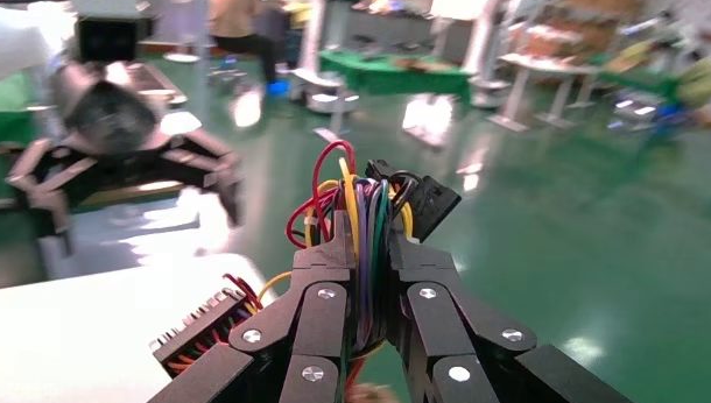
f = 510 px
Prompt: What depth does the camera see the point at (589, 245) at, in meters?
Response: 3.162 m

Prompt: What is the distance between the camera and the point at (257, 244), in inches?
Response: 99.9 in

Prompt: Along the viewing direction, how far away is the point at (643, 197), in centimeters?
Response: 403.4 cm

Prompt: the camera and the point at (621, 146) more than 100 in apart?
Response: yes

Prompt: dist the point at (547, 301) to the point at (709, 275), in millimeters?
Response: 1212 mm

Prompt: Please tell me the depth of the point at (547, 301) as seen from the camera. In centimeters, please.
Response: 256.3 cm

